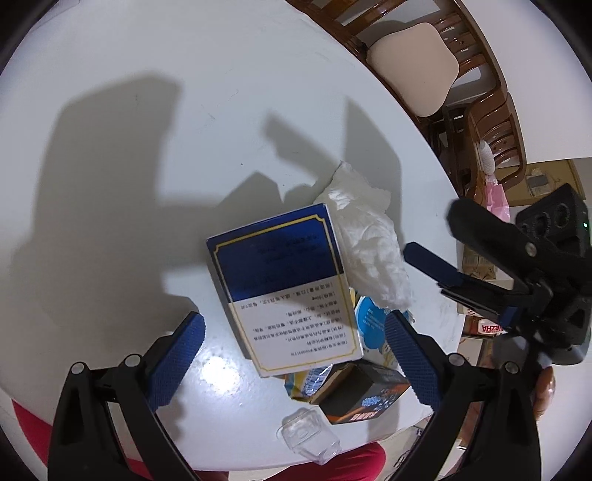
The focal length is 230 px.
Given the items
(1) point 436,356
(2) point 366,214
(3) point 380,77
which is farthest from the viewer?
(3) point 380,77

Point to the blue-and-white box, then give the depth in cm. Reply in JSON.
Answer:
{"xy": [285, 285], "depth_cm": 10.4}

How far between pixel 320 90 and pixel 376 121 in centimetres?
8.4

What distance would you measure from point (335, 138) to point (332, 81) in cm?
7.6

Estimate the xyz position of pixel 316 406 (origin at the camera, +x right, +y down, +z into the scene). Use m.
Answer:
(0.019, 0.132, 0.156)

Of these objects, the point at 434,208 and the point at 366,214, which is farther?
the point at 434,208

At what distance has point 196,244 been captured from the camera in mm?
114

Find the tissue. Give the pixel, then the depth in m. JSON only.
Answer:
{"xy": [370, 251], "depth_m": 0.108}

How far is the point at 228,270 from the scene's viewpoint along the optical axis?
0.344 ft

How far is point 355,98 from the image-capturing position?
0.200 meters

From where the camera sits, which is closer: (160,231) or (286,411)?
(160,231)

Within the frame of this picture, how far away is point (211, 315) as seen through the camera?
0.384 feet

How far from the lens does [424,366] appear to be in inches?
2.78

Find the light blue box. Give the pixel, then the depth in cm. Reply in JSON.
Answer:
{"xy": [370, 325], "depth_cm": 15.8}

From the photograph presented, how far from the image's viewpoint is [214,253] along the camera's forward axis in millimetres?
105

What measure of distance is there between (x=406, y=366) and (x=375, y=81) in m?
0.323

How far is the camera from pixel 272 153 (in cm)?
14.2

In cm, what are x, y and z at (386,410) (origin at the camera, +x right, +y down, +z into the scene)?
(11.9, 20.8, 21.9)

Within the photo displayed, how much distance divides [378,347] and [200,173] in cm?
18.2

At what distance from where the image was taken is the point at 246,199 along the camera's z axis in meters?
0.132
